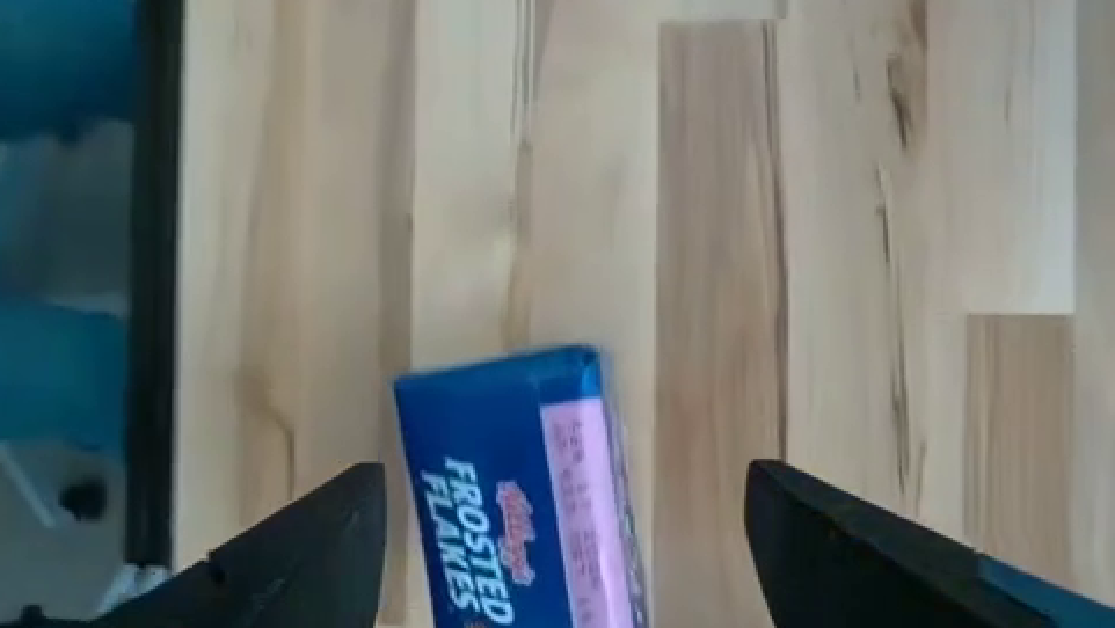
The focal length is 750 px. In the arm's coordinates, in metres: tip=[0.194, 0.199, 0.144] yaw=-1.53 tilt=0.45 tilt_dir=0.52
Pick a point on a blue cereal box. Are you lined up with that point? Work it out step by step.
Blue cereal box: pixel (518, 534)
Going straight down, the gripper lands at: (598, 465)
Error right in the picture ≈ -0.015 m
Error up in the picture ≈ -0.012 m
Picture right, in the arm's axes = (cos(yaw), sin(yaw)) = (cos(-1.53), sin(-1.53)) = (0.041, -0.999)
Picture up, in the arm's axes = (-sin(yaw), cos(yaw)) = (0.999, 0.041)
Move = error right * picture right + error up * picture up = -0.015 * (0.041, -0.999) + (-0.012) * (0.999, 0.041) = (-0.013, 0.014) m
Target = tip + move = (0.194, 0.199) + (-0.013, 0.014) = (0.181, 0.213) m
Distance to move = sqrt((-0.013)^2 + 0.014^2) = 0.019 m
Lined up (within 0.02 m)? 0.019 < 0.02, so yes
